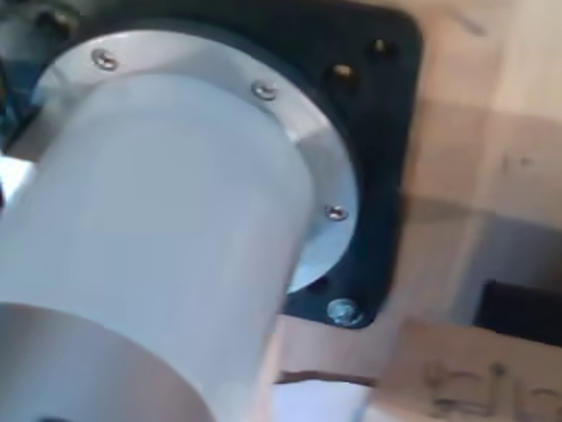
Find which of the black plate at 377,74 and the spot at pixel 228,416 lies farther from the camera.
black plate at 377,74

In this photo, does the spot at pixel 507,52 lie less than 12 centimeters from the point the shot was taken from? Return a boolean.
false

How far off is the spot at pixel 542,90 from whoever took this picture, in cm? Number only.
29.0

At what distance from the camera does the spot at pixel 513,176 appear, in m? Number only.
0.314

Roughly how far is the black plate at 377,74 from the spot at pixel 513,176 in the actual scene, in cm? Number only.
6.1

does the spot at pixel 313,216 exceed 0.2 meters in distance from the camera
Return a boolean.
true

